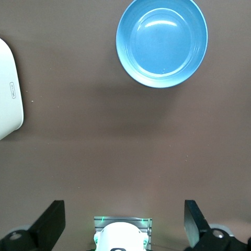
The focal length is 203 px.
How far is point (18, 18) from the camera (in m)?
0.442
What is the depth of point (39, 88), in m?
0.503
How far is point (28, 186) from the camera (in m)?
0.627
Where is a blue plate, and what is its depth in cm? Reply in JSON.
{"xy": [162, 42], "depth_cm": 45.5}
